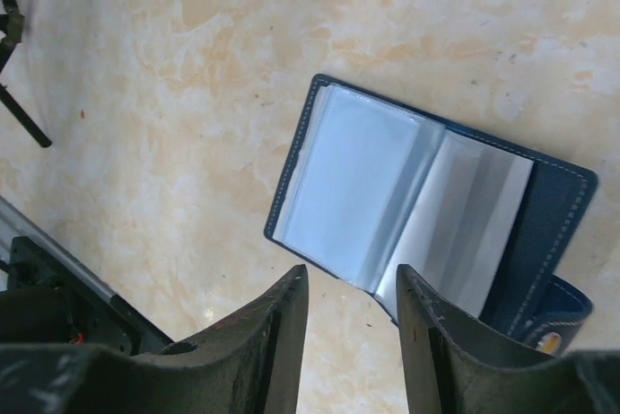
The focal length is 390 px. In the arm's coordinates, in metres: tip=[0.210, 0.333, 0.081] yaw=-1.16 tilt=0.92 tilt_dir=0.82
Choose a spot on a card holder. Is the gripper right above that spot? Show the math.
Card holder: pixel (517, 309)
Where the gripper would land: (404, 253)
Gap right in the image ≈ 0.058 m
Gap up in the image ≈ -0.013 m
Image right, in the arm's axes = (cos(yaw), sin(yaw)) = (cos(-1.16), sin(-1.16)) = (0.399, -0.917)
Image up, in the arm's axes = (-sin(yaw), cos(yaw)) = (0.917, 0.399)
Move = gap right × image right + gap up × image up = 0.058 × (0.399, -0.917) + (-0.013) × (0.917, 0.399) = (0.011, -0.058) m
Goal = tip + move = (0.210, 0.333) + (0.011, -0.058) = (0.221, 0.275) m
Length of the move = √(0.011² + (-0.058)²) = 0.059 m
Lined up (within 0.02 m)? 0.059 ≥ 0.02, so no
